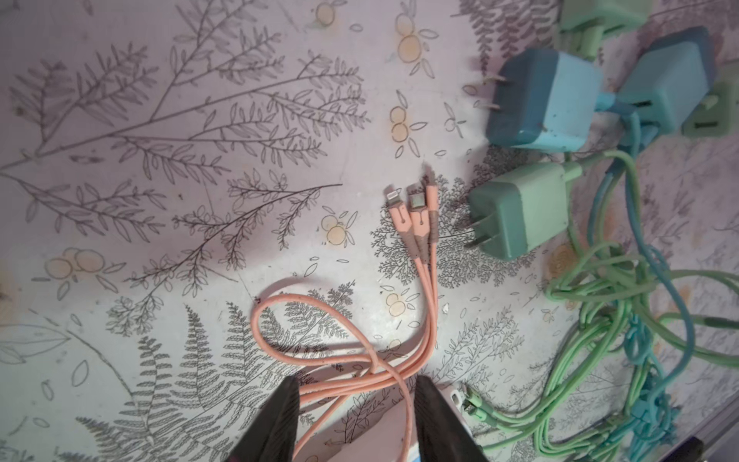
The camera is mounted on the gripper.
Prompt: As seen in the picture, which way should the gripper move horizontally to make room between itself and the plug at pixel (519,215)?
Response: Left

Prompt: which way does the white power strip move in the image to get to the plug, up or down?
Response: Up

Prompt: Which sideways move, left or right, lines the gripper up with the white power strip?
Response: Right

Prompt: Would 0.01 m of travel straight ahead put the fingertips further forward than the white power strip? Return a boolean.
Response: False

